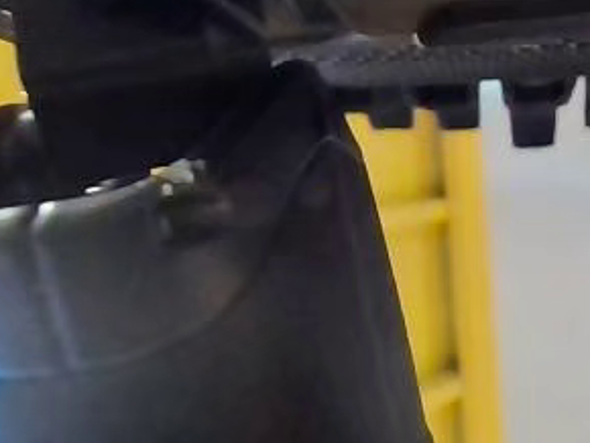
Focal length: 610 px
* **point x=257, y=352 z-depth:** 68 mm
* **point x=318, y=196 depth value:** 72 mm
* **lens-to-point x=184, y=411 distance:** 67 mm
* **point x=220, y=98 camera distance:** 72 mm
* **distance point x=198, y=356 to point x=184, y=411:** 6 mm
* **point x=57, y=104 depth value:** 72 mm
* **point x=293, y=129 depth:** 72 mm
